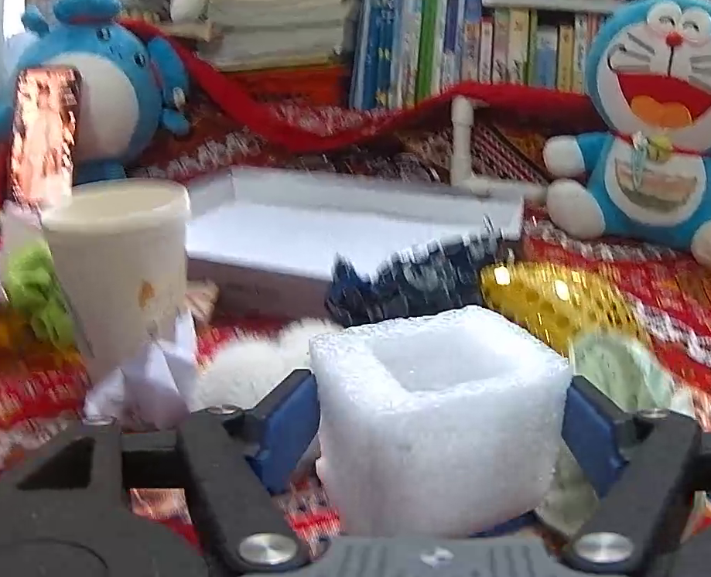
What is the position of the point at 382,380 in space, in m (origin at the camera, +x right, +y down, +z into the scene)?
(0.005, 0.019, 0.120)

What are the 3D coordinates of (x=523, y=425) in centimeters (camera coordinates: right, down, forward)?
(3.5, 2.9, 11.7)

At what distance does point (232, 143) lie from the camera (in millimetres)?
719

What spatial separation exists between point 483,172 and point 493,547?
0.654 meters

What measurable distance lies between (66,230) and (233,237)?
263 millimetres

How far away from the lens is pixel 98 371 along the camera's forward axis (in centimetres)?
26.2

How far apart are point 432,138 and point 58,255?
525mm

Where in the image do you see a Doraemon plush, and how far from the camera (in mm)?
(667, 122), 429 mm

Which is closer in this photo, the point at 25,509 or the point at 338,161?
the point at 25,509

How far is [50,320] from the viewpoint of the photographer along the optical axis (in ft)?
1.009

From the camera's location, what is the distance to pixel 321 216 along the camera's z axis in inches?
21.38

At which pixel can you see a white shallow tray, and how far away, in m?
(353, 223), 0.524 m

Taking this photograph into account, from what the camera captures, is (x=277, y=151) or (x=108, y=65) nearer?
(x=108, y=65)

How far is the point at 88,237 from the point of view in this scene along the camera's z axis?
22.6cm

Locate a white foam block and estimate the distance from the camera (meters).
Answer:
(437, 418), 0.111 meters

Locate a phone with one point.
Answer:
[48,131]

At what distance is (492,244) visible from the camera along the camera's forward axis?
27.6 centimetres

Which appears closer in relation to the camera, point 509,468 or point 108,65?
point 509,468

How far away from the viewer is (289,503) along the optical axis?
21.3 cm

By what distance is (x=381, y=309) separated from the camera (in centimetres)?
28.5

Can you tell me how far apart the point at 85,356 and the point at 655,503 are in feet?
0.865

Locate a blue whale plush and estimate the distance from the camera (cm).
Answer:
(97, 75), 59.2 cm
